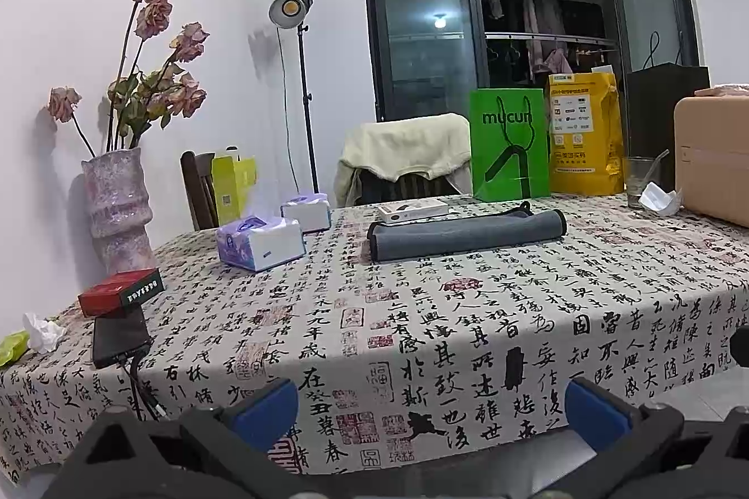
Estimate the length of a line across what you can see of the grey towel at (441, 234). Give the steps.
Actual span ~ 29.0 cm
Endpoints: (368, 245), (564, 217)
Span in pixels = sqrt((564 - 368)**2 + (245 - 217)**2) = 198 px
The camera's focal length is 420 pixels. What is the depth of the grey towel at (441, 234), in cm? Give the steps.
Distance = focal length * actual span / span in pixels = 420 * 29.0 / 198 = 61.5 cm
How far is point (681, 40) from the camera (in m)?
2.29
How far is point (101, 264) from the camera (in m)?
0.61
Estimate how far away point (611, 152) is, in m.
0.93
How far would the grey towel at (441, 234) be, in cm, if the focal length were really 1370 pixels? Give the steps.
Distance = focal length * actual span / span in pixels = 1370 * 29.0 / 198 = 200.7 cm
